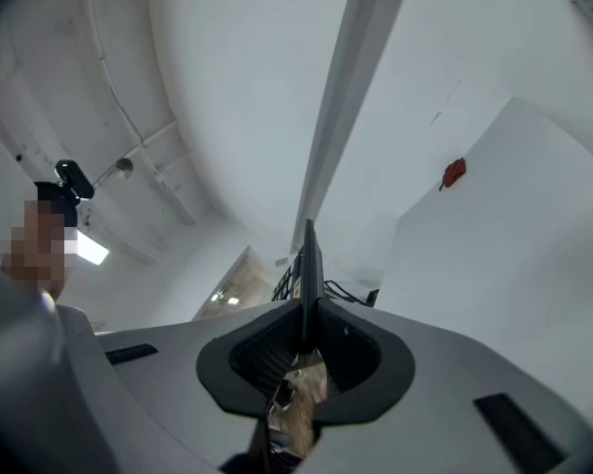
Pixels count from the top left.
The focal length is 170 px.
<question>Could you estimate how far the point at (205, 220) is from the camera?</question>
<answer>about 229.6 cm</answer>
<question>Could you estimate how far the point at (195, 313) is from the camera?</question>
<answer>about 182.1 cm</answer>
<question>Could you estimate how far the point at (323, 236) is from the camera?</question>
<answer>about 163.0 cm</answer>
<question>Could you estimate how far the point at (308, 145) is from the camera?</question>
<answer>about 73.4 cm</answer>
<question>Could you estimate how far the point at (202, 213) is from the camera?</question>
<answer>about 225.7 cm</answer>
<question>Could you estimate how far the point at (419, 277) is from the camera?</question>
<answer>about 53.2 cm</answer>
